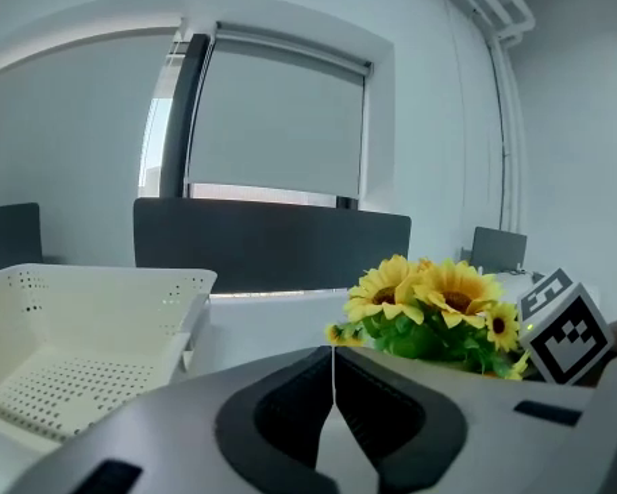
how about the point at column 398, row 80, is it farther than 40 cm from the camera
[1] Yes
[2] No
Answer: [1]
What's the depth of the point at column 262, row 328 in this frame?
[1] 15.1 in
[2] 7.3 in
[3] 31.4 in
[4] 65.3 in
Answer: [1]
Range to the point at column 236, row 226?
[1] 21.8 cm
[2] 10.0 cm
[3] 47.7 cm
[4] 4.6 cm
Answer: [3]
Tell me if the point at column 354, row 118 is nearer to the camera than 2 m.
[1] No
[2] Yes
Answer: [2]
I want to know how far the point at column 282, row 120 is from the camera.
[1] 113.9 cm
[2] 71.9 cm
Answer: [2]
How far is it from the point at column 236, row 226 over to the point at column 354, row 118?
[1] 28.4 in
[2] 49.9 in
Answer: [1]
